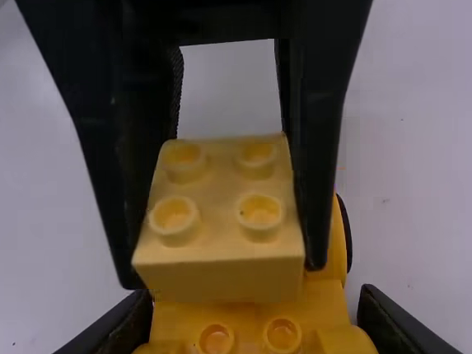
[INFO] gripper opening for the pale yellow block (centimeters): 3
